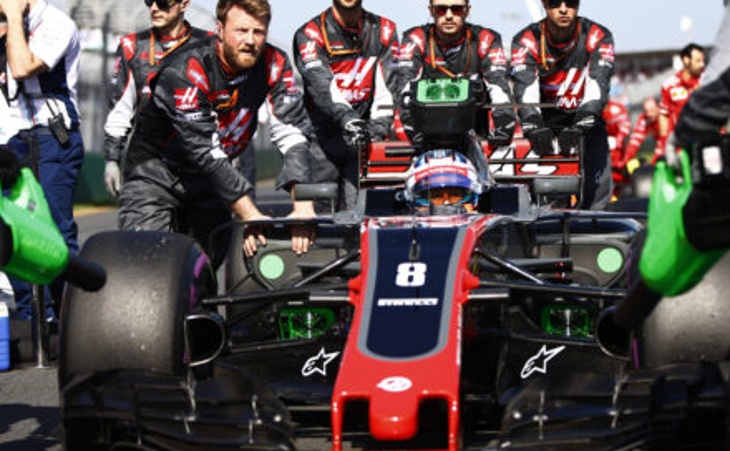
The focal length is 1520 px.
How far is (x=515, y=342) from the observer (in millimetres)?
5523

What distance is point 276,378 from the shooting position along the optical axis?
5760 millimetres

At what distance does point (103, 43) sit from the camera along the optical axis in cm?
2145

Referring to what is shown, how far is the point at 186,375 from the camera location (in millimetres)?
5355

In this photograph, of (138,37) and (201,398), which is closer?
(201,398)

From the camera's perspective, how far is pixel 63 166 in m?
8.27

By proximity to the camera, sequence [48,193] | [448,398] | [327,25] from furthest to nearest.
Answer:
[327,25] → [48,193] → [448,398]

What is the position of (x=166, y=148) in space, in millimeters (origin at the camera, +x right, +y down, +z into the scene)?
(-948, -369, 7265)

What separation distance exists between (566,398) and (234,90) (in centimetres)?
314

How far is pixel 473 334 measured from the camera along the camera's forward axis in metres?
5.41

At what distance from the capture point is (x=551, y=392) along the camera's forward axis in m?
4.70

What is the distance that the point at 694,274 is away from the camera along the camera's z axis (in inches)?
167

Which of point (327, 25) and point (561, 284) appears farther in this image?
point (327, 25)

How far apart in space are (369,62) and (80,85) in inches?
619

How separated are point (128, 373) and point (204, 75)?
240 centimetres

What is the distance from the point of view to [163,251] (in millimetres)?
5496

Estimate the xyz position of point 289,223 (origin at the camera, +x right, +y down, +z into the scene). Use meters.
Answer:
(-0.32, -0.01, 6.41)

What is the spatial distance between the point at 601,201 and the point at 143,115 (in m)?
3.45

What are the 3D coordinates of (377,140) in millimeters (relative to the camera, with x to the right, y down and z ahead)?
(76, -525, 9299)

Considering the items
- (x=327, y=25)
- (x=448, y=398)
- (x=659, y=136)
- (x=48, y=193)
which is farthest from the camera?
(x=659, y=136)

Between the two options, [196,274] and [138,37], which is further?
[138,37]

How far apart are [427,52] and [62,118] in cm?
263

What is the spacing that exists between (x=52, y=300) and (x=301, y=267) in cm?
266
